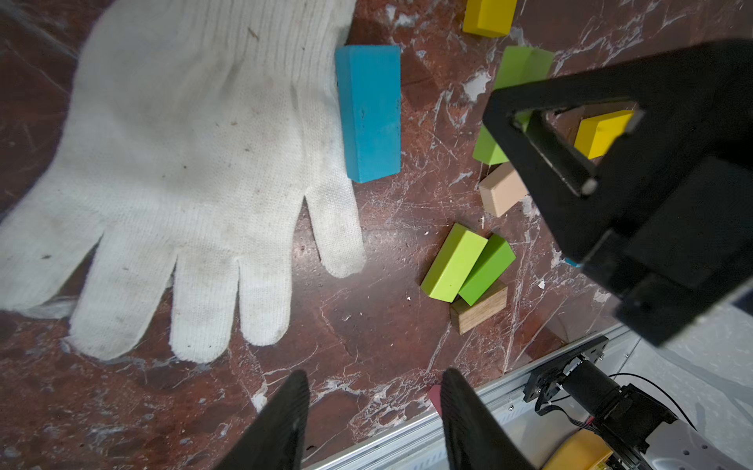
### does the blue block at pixel (367,64) fall within 50 mm of gripper tips
(Y/N)
N

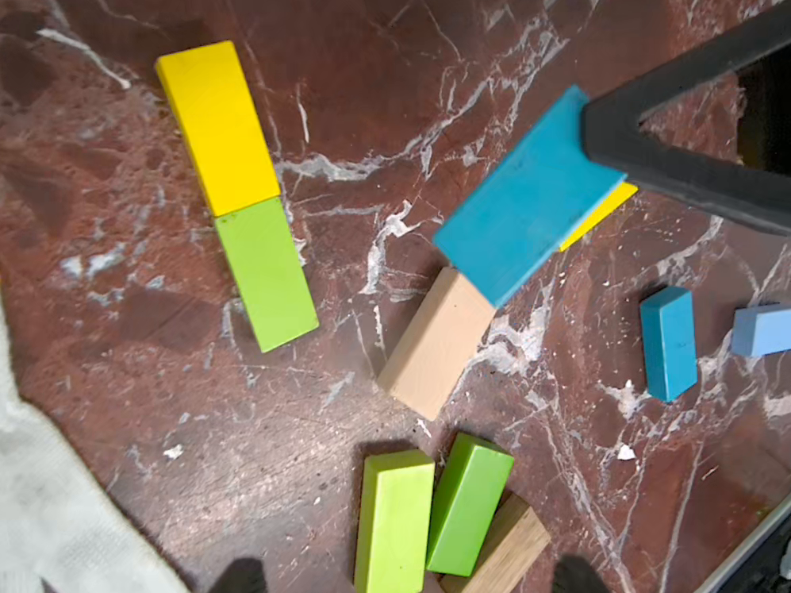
### does the plain block at pixel (478,468) fall within 300 mm of gripper tips
(Y/N)
Y

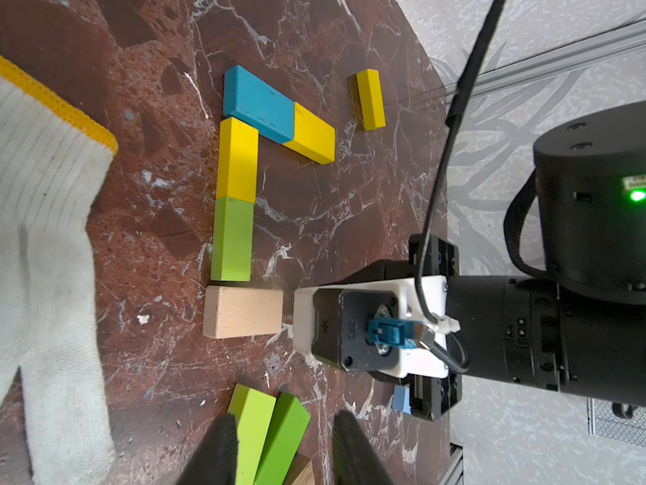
### does the blue block at pixel (254,101) fall within 100 mm of gripper tips
(Y/N)
N

